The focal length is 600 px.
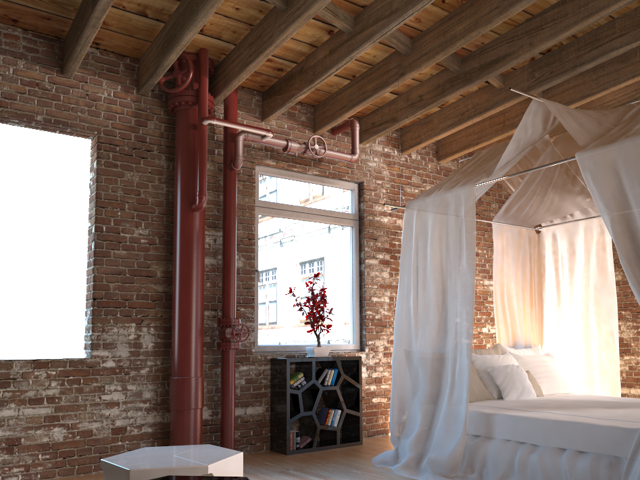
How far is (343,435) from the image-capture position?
5.78 metres

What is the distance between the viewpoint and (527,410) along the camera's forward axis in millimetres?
4052

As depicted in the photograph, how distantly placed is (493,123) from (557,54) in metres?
1.32

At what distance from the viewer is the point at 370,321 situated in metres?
6.22

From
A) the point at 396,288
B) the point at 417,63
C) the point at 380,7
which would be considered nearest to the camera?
the point at 380,7

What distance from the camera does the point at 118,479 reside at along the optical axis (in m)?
2.41

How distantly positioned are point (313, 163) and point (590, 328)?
309 cm

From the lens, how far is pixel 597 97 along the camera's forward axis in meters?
5.53

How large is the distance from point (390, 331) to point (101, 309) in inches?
118

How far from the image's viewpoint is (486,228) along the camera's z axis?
293 inches

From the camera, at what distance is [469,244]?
427 cm

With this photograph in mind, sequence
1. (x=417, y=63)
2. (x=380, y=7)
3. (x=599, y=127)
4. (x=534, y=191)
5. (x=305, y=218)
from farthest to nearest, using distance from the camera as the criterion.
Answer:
(x=305, y=218), (x=534, y=191), (x=417, y=63), (x=380, y=7), (x=599, y=127)

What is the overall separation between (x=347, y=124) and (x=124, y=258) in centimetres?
254

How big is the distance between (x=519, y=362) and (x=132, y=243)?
3517 mm

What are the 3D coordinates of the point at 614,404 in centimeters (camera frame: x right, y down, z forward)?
(217, 120, 421)

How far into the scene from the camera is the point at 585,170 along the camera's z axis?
360 centimetres

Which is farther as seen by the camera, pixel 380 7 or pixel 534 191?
pixel 534 191

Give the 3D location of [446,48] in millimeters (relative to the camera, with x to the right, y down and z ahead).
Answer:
(962, -1459, 4651)

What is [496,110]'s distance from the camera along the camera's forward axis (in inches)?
226

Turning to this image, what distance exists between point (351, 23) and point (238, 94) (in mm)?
1494

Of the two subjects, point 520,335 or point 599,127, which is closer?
point 599,127

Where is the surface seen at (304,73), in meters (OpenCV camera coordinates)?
(-0.14, -1.42, 5.24)

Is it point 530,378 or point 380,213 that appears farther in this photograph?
point 380,213
